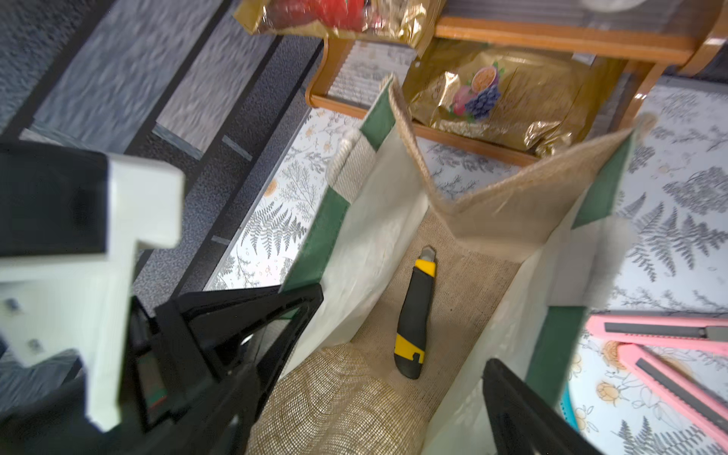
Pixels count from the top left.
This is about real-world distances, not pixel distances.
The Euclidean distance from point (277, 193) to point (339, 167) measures 36.8 centimetres.
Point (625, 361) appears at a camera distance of 27.4 centimetres.
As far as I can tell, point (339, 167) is 16.5 centimetres from the camera.
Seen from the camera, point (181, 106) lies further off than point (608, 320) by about 10.4 centimetres.
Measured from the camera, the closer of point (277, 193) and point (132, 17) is point (132, 17).
